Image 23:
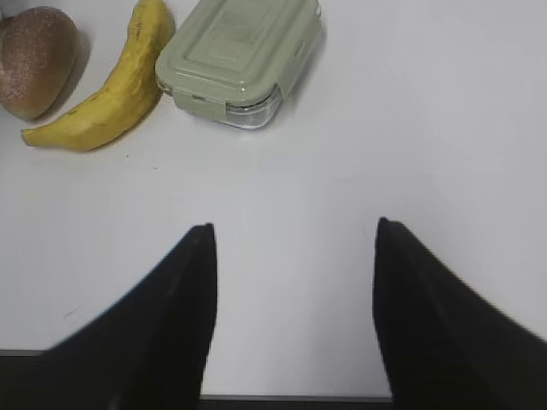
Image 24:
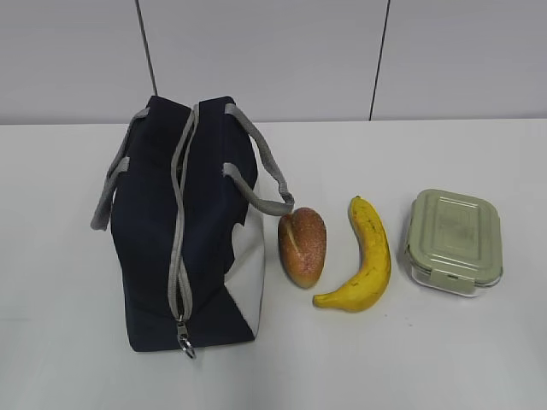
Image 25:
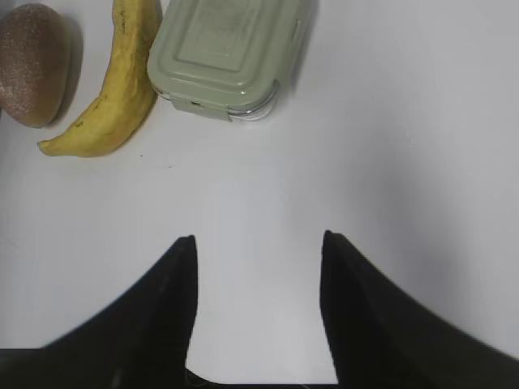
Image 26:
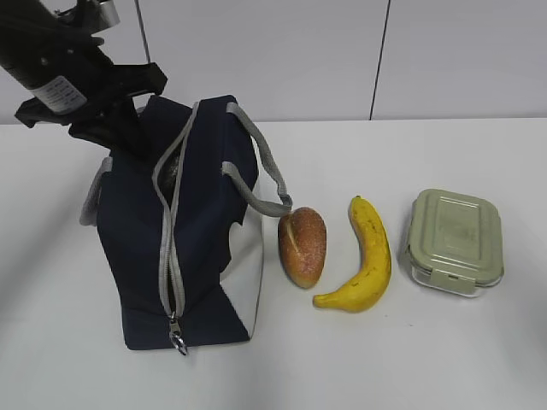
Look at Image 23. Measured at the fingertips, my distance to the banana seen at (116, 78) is 13.7 inches.
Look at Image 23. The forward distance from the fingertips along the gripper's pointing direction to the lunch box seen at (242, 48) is 12.0 inches.
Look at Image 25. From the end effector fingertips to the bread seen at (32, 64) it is 11.8 inches.
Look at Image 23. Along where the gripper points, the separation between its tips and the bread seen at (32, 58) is 12.7 inches.
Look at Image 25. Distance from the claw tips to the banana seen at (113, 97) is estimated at 9.9 inches.
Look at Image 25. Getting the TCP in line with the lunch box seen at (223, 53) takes 0.8 inches left and 1.5 inches up.
